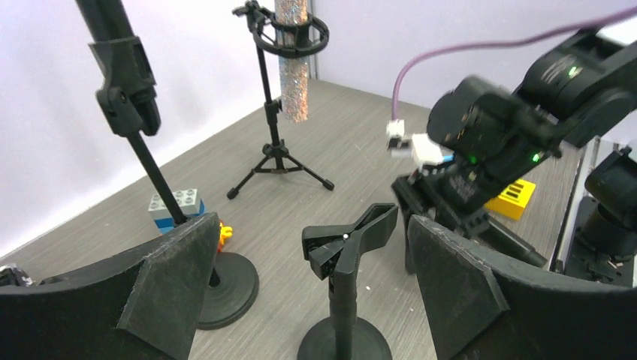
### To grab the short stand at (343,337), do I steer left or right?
right

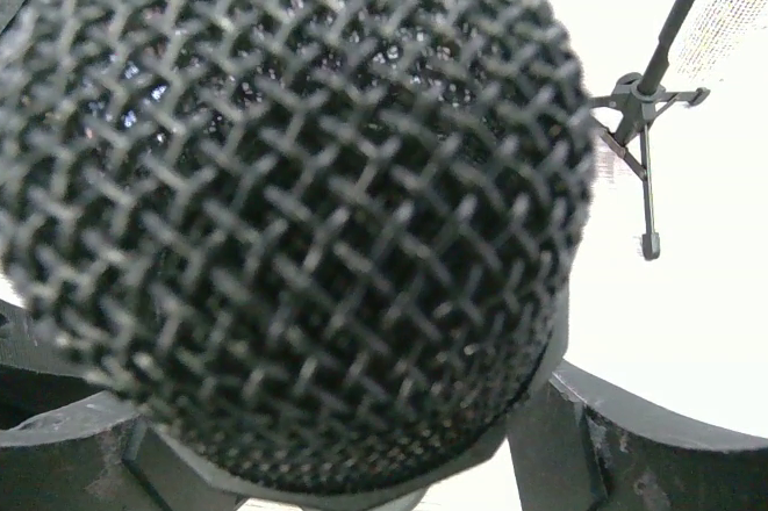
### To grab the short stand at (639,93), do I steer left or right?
right

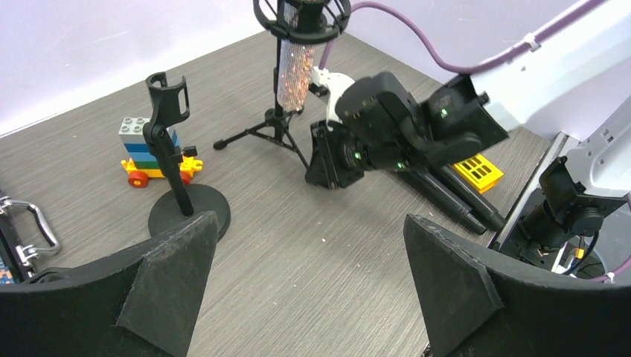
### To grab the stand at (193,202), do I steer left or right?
left

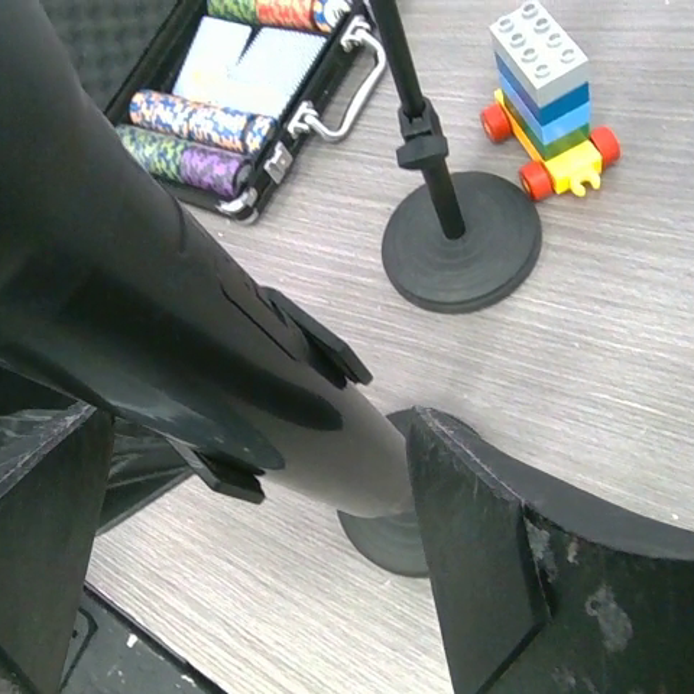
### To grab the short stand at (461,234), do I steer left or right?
right

